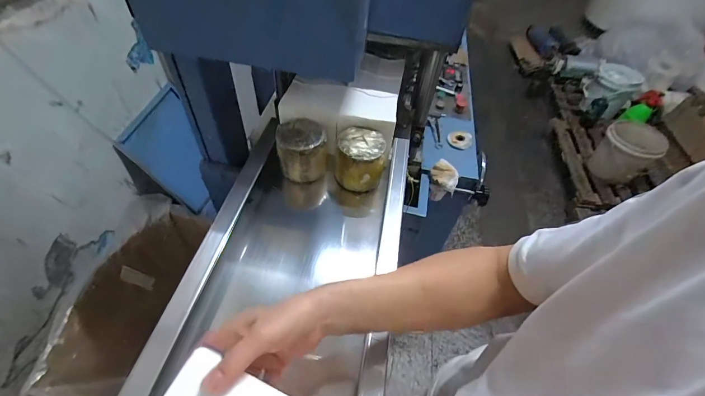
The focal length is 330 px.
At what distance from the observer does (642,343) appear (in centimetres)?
22.0

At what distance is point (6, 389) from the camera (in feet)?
3.223

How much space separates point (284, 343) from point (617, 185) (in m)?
2.193

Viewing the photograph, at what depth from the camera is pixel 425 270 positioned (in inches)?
15.23

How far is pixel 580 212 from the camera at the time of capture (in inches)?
72.24

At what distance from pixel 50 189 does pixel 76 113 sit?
247 mm

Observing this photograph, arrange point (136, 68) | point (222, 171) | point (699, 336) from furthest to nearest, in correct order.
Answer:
point (136, 68) > point (222, 171) > point (699, 336)

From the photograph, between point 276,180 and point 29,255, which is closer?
point 276,180

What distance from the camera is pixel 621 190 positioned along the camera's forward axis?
1.860 metres

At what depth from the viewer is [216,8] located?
61.3cm

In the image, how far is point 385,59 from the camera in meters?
0.816

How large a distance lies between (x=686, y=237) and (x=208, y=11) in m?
0.738

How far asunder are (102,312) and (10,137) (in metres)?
0.579

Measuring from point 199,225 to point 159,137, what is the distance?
67.1 cm

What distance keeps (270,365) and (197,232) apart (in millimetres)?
569

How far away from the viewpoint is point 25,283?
0.989m

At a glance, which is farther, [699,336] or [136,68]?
[136,68]

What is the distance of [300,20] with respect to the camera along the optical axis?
638 millimetres

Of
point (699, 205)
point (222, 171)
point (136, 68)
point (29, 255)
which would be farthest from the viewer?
point (136, 68)

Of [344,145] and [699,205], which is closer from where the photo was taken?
[699,205]

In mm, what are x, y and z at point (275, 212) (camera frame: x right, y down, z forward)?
(-168, 31, 721)

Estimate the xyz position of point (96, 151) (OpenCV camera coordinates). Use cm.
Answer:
(-88.0, -16.1, 113.9)

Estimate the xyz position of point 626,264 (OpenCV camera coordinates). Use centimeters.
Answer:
(20.3, 5.0, 24.6)
